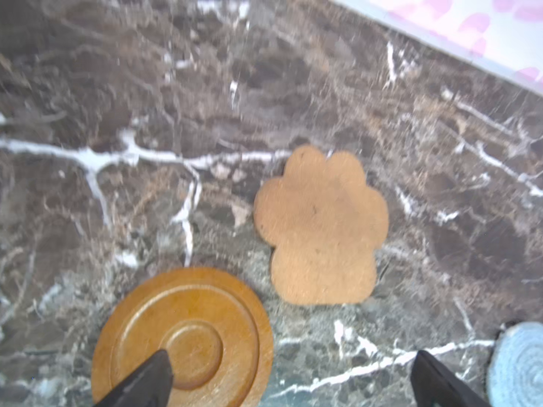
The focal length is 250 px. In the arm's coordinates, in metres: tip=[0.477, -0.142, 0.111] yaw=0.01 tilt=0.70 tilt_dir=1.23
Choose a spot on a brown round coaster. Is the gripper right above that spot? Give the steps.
Brown round coaster: at (193, 312)
Going straight down, the gripper lands at: (252, 322)
Gap right in the picture: about -0.040 m
Gap up in the picture: about 0.007 m
Picture right, in the arm's axes = (cos(yaw), sin(yaw)) = (cos(0.01), sin(0.01)) = (1.000, 0.010)
Picture up, in the arm's axes = (-sin(yaw), cos(yaw)) = (-0.010, 1.000)
Move = gap right * picture right + gap up * picture up = -0.040 * (1.000, 0.010) + 0.007 * (-0.010, 1.000) = (-0.040, 0.007) m
Goal = tip + move = (0.477, -0.142) + (-0.040, 0.007) = (0.437, -0.135) m
Distance to move = sqrt((-0.040)^2 + 0.007^2) = 0.041 m
Lined up (within 0.02 m)? 0.041 >= 0.02, so no
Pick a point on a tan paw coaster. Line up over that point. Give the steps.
Tan paw coaster: at (319, 214)
Going straight down, the gripper lands at: (252, 322)
Gap right in the picture: about 0.053 m
Gap up in the picture: about 0.076 m
Picture right, in the arm's axes = (cos(yaw), sin(yaw)) = (cos(0.01), sin(0.01)) = (1.000, 0.010)
Picture up, in the arm's axes = (-sin(yaw), cos(yaw)) = (-0.010, 1.000)
Move = gap right * picture right + gap up * picture up = 0.053 * (1.000, 0.010) + 0.076 * (-0.010, 1.000) = (0.052, 0.077) m
Goal = tip + move = (0.477, -0.142) + (0.052, 0.077) = (0.529, -0.065) m
Distance to move = sqrt(0.052^2 + 0.077^2) = 0.093 m
Lined up before the move (within 0.02 m)? 0.093 >= 0.02, so no
